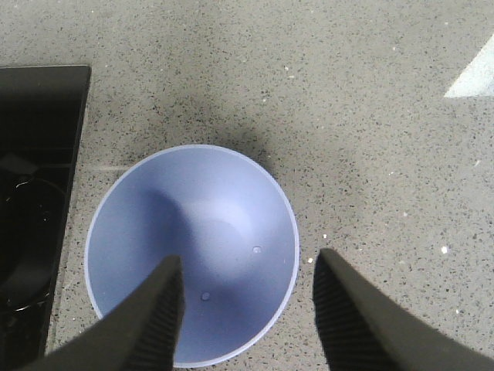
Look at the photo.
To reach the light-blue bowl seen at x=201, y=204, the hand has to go left.
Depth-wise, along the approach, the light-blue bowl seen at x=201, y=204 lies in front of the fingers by 0.19 m.
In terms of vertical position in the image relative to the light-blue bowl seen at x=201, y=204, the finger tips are further down.
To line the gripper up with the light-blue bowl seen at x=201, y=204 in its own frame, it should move 0.04 m left and 0.06 m down.
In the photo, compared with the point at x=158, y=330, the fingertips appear higher.
